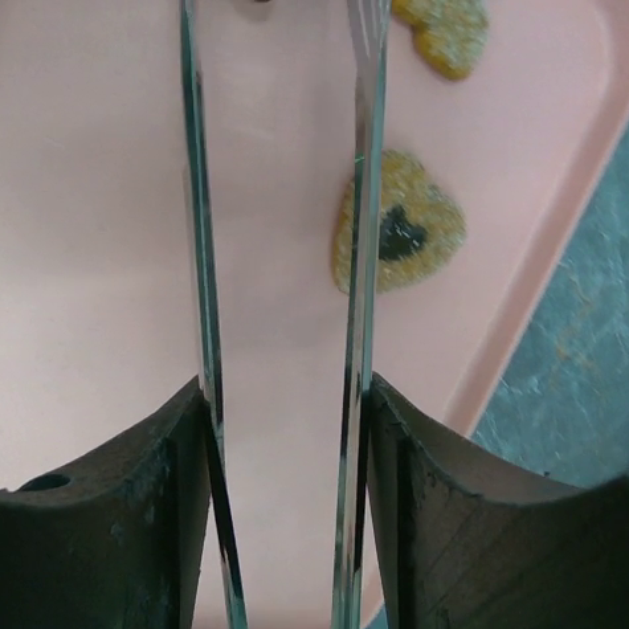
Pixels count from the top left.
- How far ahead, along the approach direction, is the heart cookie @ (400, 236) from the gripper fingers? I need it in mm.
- Looking down the gripper's axis, the fingertips are behind the heart cookie @ (400, 236) by 59 mm.
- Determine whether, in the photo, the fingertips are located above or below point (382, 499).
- In the photo, the fingertips are above point (382, 499).
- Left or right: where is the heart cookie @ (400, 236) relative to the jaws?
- Horizontally, the heart cookie @ (400, 236) is offset from the gripper to the right.
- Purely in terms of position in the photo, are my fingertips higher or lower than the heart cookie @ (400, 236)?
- In the photo, the fingertips appear lower than the heart cookie @ (400, 236).
